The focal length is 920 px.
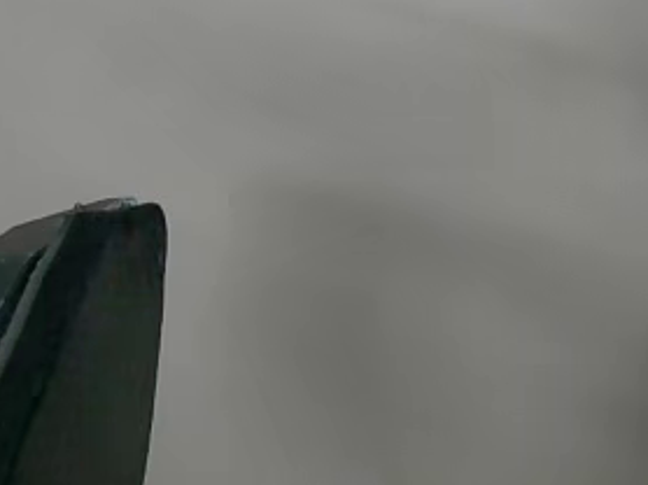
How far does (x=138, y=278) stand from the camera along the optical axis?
0.09 metres

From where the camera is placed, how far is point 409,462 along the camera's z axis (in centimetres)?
11.4

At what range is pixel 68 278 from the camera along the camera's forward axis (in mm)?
75

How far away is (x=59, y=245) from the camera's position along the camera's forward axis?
7.7cm

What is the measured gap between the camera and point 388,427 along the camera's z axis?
4.55 inches

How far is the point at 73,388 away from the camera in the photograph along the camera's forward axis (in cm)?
7.1

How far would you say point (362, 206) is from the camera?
131 millimetres

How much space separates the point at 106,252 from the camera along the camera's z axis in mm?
82

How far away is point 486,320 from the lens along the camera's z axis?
124mm
